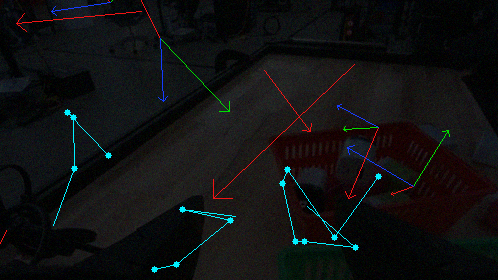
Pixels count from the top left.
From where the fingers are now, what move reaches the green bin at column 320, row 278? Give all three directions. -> 0.038 metres right, 0.081 metres down, 0.048 metres forward
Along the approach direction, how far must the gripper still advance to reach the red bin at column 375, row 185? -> 0.140 metres
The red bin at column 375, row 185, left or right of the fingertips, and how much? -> 0.109 metres right
